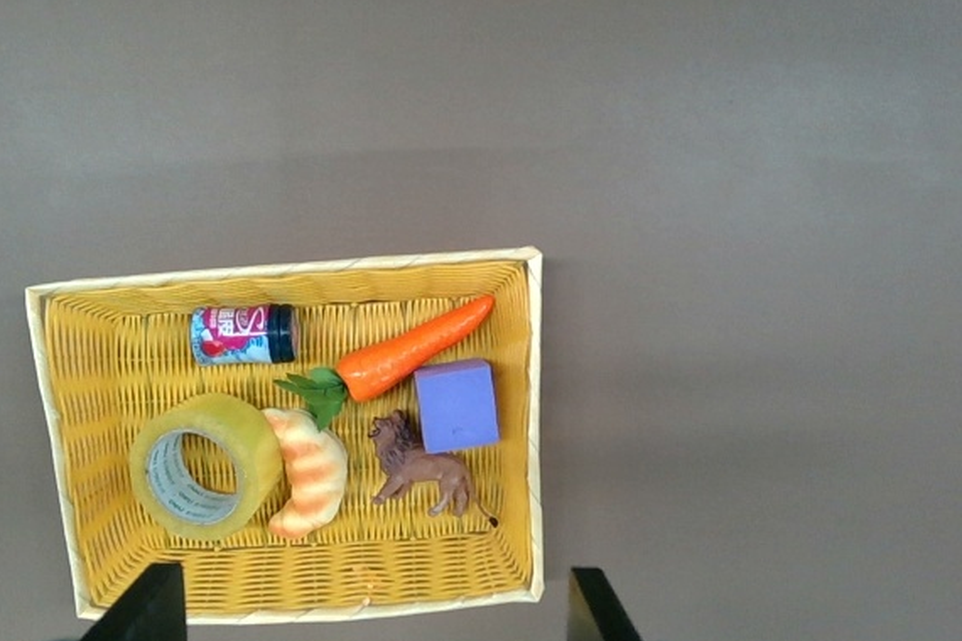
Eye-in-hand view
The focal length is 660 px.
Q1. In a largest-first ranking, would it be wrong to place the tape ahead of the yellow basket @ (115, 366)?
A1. yes

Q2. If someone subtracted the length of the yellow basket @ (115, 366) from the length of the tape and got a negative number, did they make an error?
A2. no

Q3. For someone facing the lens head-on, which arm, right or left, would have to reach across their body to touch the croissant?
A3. left

